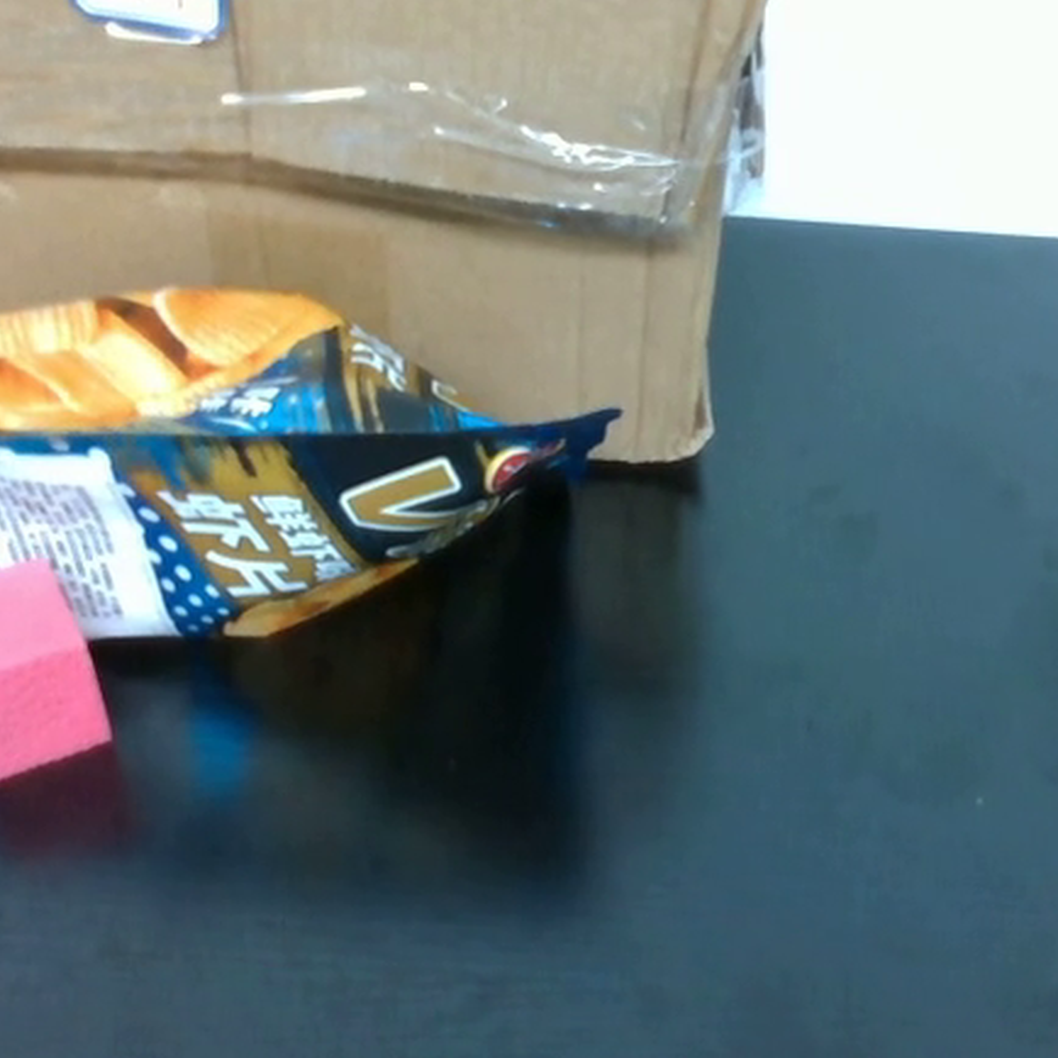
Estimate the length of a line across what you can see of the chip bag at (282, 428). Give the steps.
Physical size ≈ 9.5 cm
Endpoints: (282, 296), (282, 627)
Apparent size = 627 - 296 = 331 px
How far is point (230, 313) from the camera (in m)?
0.417
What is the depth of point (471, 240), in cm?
44.7
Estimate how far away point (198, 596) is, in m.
0.408
